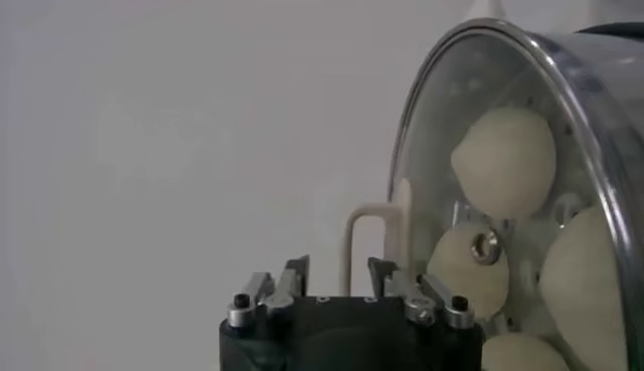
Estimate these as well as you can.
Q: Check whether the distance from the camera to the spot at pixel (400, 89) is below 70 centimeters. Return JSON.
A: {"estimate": true}
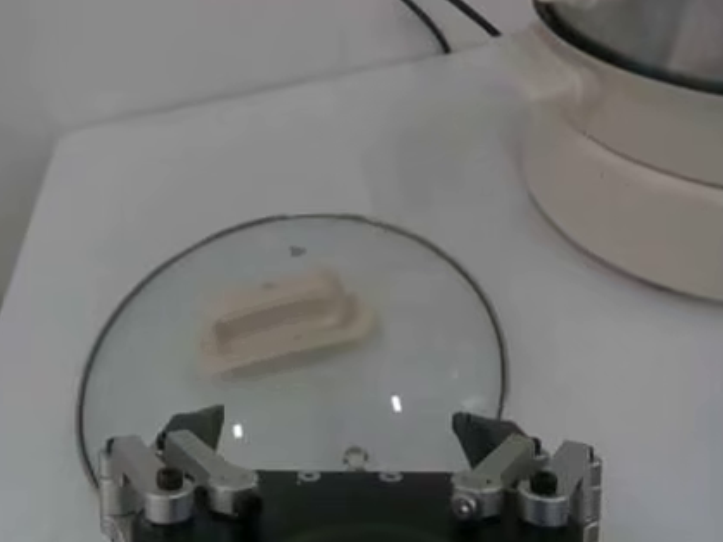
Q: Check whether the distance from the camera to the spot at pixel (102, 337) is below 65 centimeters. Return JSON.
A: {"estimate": true}
